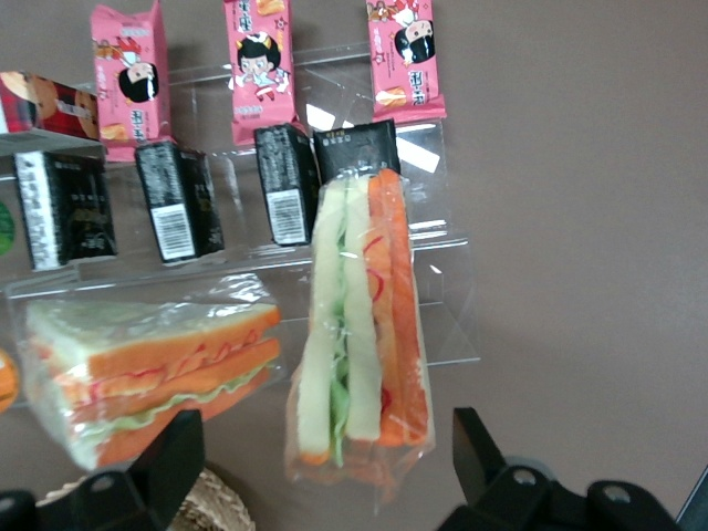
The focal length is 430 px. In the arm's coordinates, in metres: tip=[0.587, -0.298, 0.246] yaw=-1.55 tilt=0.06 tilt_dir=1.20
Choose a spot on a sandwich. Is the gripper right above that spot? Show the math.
Sandwich: at (361, 333)
Going straight down, the gripper lands at: (333, 406)
Gap right in the image ≈ 0.009 m
Gap up in the image ≈ 0.022 m
Image right, in the arm's axes = (cos(yaw), sin(yaw)) = (cos(-1.55), sin(-1.55)) = (0.021, -1.000)
Image up, in the arm's axes = (-sin(yaw), cos(yaw)) = (1.000, 0.021)
Move = gap right × image right + gap up × image up = 0.009 × (0.021, -1.000) + 0.022 × (1.000, 0.021) = (0.022, -0.009) m
New position = tip + move = (0.587, -0.298) + (0.022, -0.009) = (0.609, -0.307) m
Distance to move = √(0.022² + (-0.009)²) = 0.024 m
Lined up (within 0.02 m)? 0.024 ≥ 0.02, so no
